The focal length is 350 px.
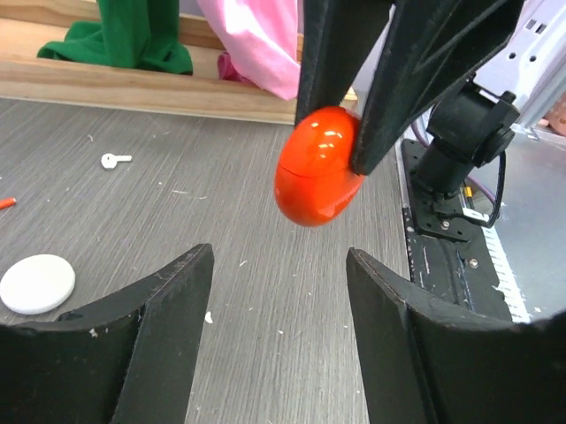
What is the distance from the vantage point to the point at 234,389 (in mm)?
259

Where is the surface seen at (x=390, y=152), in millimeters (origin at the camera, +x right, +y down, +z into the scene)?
(164, -94, 530)

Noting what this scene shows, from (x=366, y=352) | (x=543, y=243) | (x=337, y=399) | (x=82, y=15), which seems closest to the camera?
(x=366, y=352)

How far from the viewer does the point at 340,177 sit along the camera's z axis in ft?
0.413

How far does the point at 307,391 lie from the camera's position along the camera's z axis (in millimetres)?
268

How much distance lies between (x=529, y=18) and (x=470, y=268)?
0.263 meters

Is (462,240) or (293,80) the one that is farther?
(293,80)

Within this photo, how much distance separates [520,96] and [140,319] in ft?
1.368

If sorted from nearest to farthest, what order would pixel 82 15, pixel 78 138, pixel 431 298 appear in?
1. pixel 431 298
2. pixel 78 138
3. pixel 82 15

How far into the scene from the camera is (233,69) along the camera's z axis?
503 millimetres

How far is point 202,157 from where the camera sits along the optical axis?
1.411 ft

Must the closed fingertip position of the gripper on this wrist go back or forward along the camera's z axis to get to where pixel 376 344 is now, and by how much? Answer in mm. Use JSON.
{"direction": "back", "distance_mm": 46}

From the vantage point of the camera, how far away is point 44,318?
10.34 inches

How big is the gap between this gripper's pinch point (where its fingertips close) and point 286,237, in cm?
22.2

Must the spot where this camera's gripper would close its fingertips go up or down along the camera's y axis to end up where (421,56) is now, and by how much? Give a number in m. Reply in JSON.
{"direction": "up", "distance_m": 0.066}

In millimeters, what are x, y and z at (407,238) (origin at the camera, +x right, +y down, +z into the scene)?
(147, 29, 410)

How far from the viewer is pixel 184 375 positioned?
0.108m

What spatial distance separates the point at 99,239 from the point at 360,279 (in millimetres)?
279

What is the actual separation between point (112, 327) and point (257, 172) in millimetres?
377

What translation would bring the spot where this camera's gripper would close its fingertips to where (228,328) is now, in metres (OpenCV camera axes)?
(-0.044, 0.080, 0.141)

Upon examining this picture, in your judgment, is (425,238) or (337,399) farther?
(425,238)

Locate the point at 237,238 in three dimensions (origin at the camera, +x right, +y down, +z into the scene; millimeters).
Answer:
(-47, 26, 356)

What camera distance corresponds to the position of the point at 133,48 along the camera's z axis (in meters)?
0.430

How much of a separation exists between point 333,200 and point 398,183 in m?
0.380

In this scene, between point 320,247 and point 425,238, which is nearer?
point 320,247

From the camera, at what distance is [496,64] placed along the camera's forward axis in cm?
35.6
